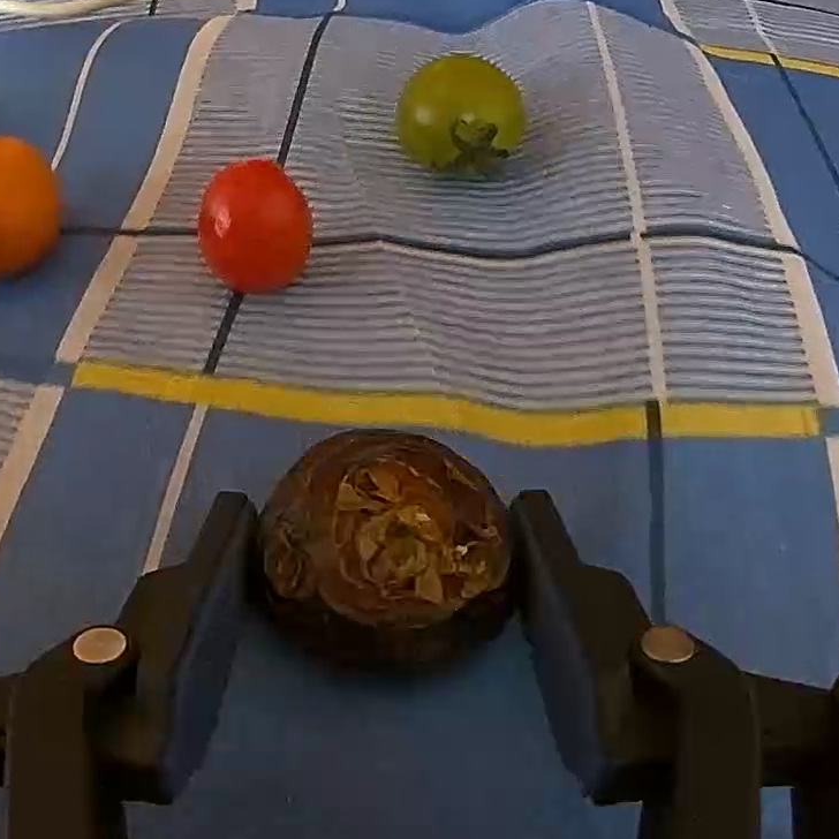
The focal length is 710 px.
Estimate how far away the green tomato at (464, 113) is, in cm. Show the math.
Physical span ≈ 3.2 cm
Edge pixels: (397, 113), (523, 113)
Span in the image = 523 - 397 = 126 px
Distance from the camera = focal length · physical span / span in the image = 710 · 3.2 / 126 = 18.0 cm
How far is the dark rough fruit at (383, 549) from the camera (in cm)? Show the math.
Physical span ≈ 3.8 cm
Edge pixels: (258, 549), (509, 549)
Span in the image = 509 - 258 = 251 px
Distance from the camera = focal length · physical span / span in the image = 710 · 3.8 / 251 = 10.7 cm
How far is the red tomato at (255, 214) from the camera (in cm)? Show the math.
Physical span ≈ 2.9 cm
Edge pixels: (255, 158), (255, 292)
Span in the image = 292 - 158 = 134 px
Distance from the camera = focal length · physical span / span in the image = 710 · 2.9 / 134 = 15.4 cm
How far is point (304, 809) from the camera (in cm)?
9.1
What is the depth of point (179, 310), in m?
0.160
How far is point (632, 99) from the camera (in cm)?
18.2
